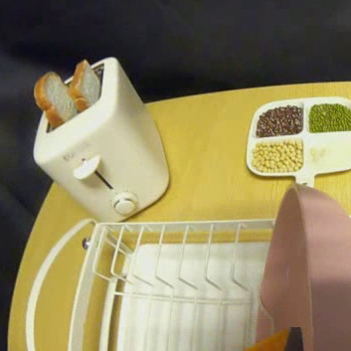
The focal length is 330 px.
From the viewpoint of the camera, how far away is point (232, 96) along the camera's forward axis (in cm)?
54.6

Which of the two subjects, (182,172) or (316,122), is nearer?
(316,122)

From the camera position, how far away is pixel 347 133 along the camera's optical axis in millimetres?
374

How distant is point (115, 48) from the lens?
1.921ft

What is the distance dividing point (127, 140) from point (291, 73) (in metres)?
0.35

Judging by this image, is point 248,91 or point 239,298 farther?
point 248,91

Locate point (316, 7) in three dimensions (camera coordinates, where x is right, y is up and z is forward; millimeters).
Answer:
(183, 315, 427)

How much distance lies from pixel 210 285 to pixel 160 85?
46.2 centimetres

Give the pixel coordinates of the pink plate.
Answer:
(322, 301)

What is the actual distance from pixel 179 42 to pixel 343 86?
0.995 ft

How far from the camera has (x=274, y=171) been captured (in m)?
0.38

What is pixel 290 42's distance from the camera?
0.49 metres

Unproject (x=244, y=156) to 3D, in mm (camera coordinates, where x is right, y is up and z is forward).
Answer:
(92, 29, 434)

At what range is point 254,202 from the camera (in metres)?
0.38

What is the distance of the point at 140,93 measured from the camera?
2.179ft

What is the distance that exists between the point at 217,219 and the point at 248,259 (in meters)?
0.08

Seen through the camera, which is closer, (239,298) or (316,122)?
(239,298)

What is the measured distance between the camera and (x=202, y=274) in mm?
330

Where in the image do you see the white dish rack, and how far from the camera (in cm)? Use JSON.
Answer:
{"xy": [178, 301], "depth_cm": 32.2}
